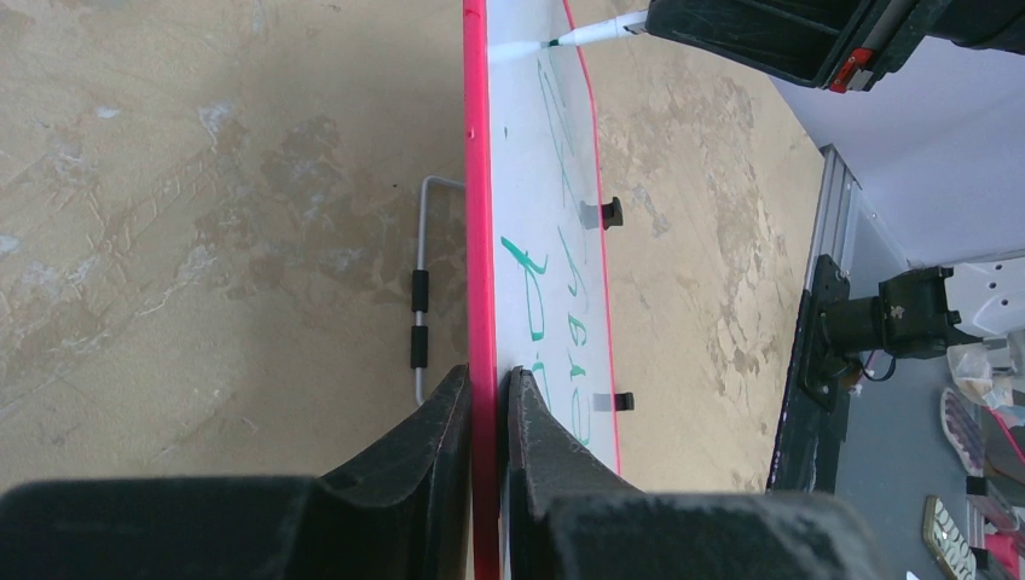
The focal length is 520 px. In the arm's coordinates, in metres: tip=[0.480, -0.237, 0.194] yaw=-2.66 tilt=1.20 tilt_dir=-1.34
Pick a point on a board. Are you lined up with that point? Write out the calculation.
Board: at (536, 235)
Where the gripper would land if it went straight down: (335, 410)
Gap right in the image ≈ 0.027 m
Gap up in the image ≈ 0.057 m
Image right, in the arm's axes = (cos(yaw), sin(yaw)) = (cos(-2.66), sin(-2.66)) = (-0.886, -0.463)
Image up, in the arm's axes = (-sin(yaw), cos(yaw)) = (0.463, -0.886)
Move = gap right * image right + gap up * image up = 0.027 * (-0.886, -0.463) + 0.057 * (0.463, -0.886) = (0.002, -0.063) m
Target = tip + move = (0.480, -0.237) + (0.002, -0.063) = (0.482, -0.300) m
Distance to move = sqrt(0.002^2 + (-0.063)^2) = 0.063 m
Lined up (within 0.02 m)? 0.063 >= 0.02, so no
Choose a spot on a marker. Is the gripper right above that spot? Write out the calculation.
Marker: at (624, 24)
Where the gripper would land if it went straight down: (335, 410)
Gap right in the image ≈ 0.072 m
Gap up in the image ≈ 0.171 m
Image right, in the arm's axes = (cos(yaw), sin(yaw)) = (cos(-2.66), sin(-2.66)) = (-0.886, -0.463)
Image up, in the arm's axes = (-sin(yaw), cos(yaw)) = (0.463, -0.886)
Move = gap right * image right + gap up * image up = 0.072 * (-0.886, -0.463) + 0.171 * (0.463, -0.886) = (0.015, -0.185) m
Target = tip + move = (0.480, -0.237) + (0.015, -0.185) = (0.495, -0.422) m
Distance to move = sqrt(0.015^2 + (-0.185)^2) = 0.186 m
Lined up (within 0.02 m)? 0.186 >= 0.02, so no
